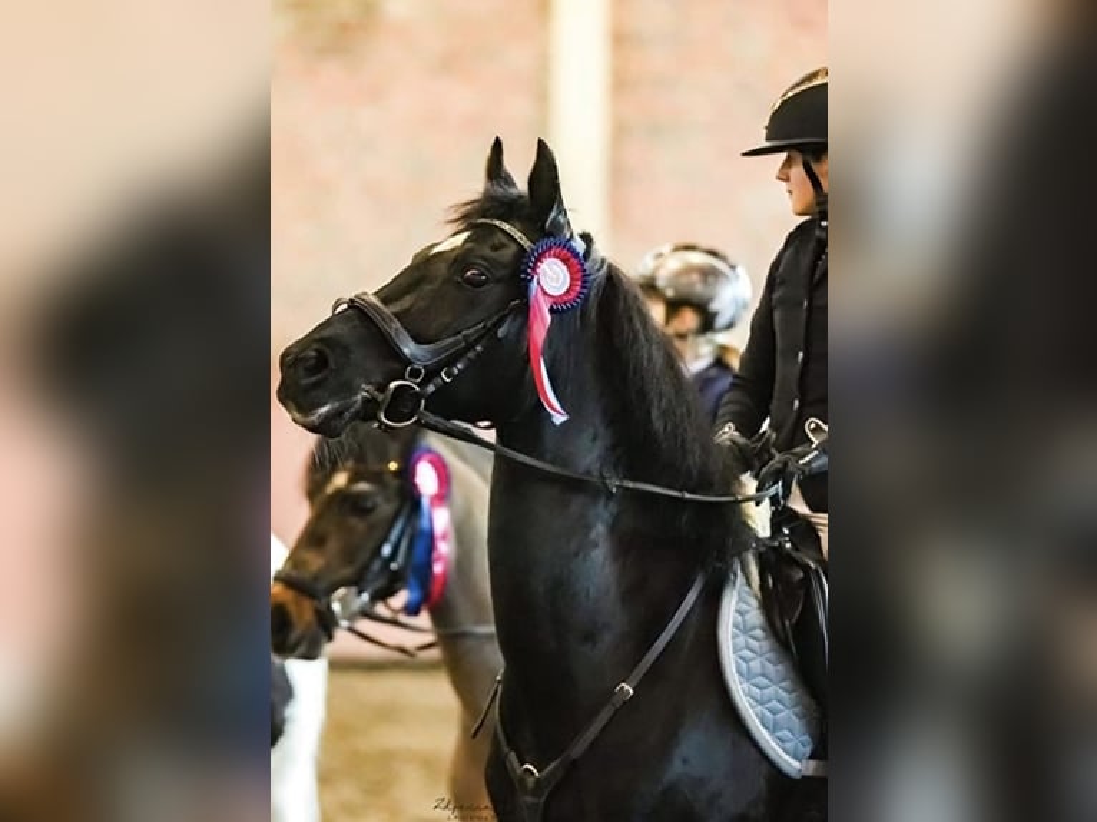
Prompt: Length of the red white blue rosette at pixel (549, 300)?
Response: I'd say 32 cm.

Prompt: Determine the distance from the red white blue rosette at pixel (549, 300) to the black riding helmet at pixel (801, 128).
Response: approx 63 cm

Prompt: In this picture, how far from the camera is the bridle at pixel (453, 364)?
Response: It's about 330 cm away.

